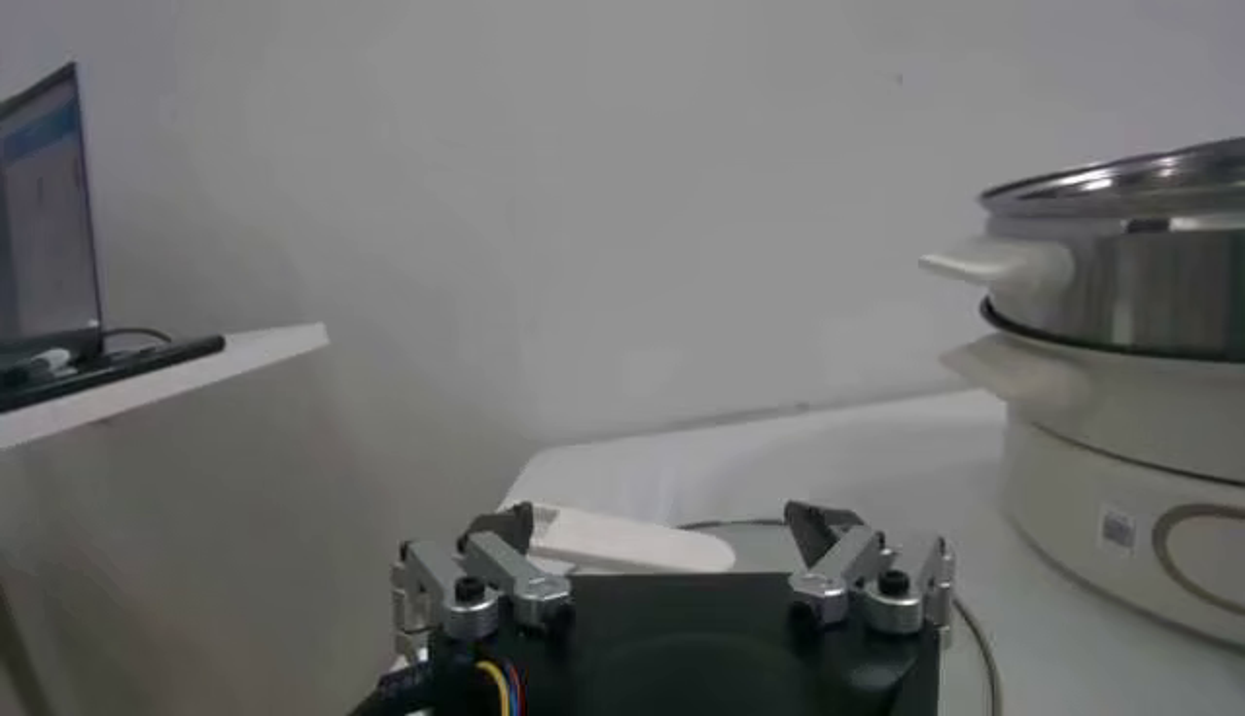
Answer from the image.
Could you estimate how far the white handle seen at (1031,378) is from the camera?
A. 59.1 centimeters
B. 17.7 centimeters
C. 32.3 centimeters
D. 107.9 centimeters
C
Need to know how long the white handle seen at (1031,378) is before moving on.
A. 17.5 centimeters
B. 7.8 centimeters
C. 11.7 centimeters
B
